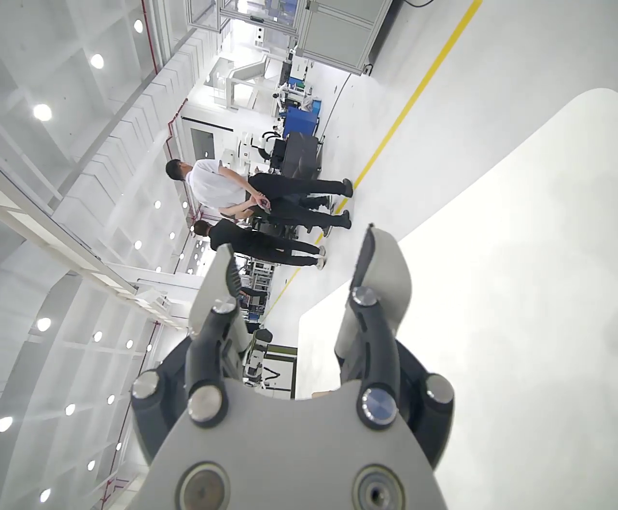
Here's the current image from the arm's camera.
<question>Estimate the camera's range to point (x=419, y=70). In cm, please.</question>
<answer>150.1 centimetres</answer>
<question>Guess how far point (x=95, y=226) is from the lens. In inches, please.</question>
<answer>162.0 inches</answer>
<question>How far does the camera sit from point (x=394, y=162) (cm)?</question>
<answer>160.4 centimetres</answer>
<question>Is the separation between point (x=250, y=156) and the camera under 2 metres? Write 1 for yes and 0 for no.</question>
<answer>0</answer>
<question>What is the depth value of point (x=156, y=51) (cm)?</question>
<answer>472.6 centimetres</answer>
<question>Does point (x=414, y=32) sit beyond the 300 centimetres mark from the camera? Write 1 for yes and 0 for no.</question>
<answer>0</answer>
